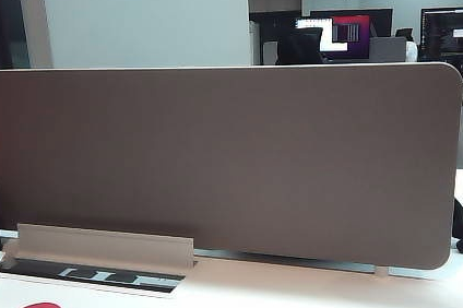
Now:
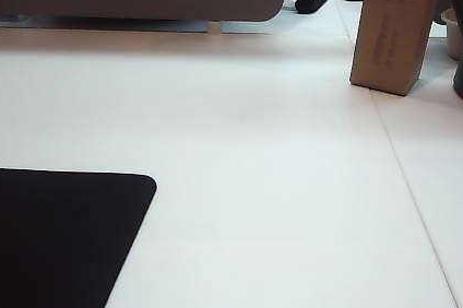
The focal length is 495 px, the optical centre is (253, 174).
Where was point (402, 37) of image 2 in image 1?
out of view
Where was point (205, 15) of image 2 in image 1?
[375, 261]
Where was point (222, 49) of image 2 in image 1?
[391, 298]
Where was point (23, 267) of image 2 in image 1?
out of view
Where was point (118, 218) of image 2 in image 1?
out of view
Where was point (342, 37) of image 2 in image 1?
out of view
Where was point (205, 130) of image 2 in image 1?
out of view
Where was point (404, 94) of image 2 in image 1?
out of view
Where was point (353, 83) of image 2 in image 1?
out of view
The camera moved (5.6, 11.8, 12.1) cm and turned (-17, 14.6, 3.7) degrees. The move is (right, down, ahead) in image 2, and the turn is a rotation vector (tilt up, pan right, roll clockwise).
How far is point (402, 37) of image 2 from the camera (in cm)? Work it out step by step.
Match in image 1: out of view, so can't triangulate
Estimated depth ~ 53.0 cm
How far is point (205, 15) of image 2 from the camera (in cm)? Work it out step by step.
Match in image 1: (375, 261)
Lens distortion: small
With the camera's turn undone = (375, 261) rotated by (17, -14.6, -3.7) degrees = (246, 108)
Disparity in y = 108 - 15 = 93 px
Pixels from centre = 108 - 174 = -66 px
Depth = (focal length * move down - pixels from centre * move ahead) / disparity = (495 * 11.8 - (-66) * 12.1) / 93 = (5841 - (-798.6)) / 93 = 6639.6 / 93 = 71.4 cm
